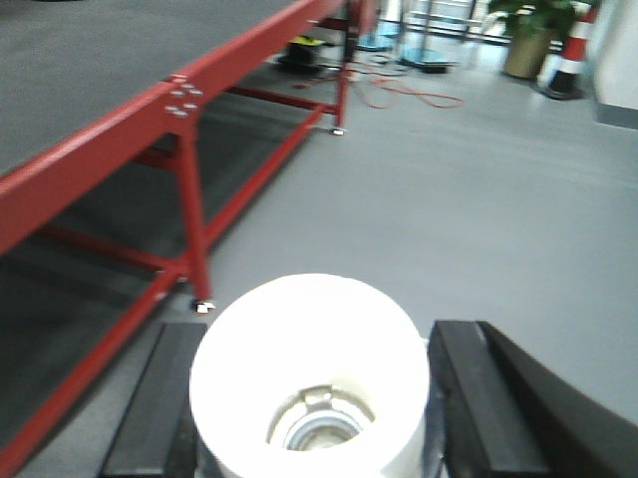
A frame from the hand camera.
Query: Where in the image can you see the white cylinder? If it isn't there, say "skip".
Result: (309,348)
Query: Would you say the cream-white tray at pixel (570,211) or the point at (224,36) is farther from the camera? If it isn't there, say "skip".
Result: skip
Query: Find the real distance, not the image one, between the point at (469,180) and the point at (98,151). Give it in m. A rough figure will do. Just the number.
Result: 1.7
